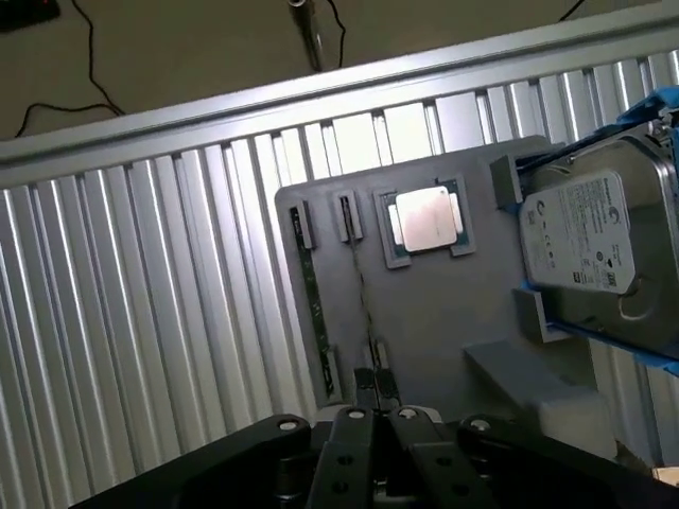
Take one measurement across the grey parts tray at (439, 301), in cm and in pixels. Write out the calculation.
True size ≈ 16.9 cm
Opposite edges: (299, 316), (523, 274)
Apparent size = √((523 - 299)² + (316 - 274)²) = 228 px
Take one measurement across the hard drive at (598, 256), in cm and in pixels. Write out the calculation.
True size ≈ 10.1 cm
Opposite edges: (598, 142), (598, 334)
Apparent size = 334 - 142 = 192 px
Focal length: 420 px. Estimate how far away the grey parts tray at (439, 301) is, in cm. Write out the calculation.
Distance = focal length · true size / apparent size = 420 · 16.9 / 228 = 31.1 cm
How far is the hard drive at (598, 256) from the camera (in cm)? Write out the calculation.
Distance = focal length · true size / apparent size = 420 · 10.1 / 192 = 22.1 cm
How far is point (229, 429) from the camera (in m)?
0.326
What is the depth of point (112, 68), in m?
1.176
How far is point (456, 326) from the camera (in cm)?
30.8
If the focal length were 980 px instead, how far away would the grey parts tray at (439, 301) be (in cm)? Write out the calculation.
Distance = focal length · true size / apparent size = 980 · 16.9 / 228 = 72.6 cm
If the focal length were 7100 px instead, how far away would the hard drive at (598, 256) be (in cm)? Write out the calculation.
Distance = focal length · true size / apparent size = 7100 · 10.1 / 192 = 373.5 cm
